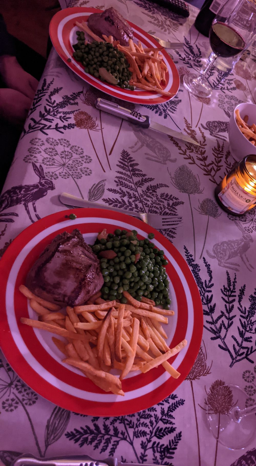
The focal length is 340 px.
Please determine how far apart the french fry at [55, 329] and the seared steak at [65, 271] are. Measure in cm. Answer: 7.3
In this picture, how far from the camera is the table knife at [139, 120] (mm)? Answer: 637
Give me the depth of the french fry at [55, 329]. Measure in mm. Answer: 394
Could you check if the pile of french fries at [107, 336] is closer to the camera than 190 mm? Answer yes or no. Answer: No
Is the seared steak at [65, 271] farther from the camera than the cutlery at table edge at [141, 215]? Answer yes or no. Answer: No
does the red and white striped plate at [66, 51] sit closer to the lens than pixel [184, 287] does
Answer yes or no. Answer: No
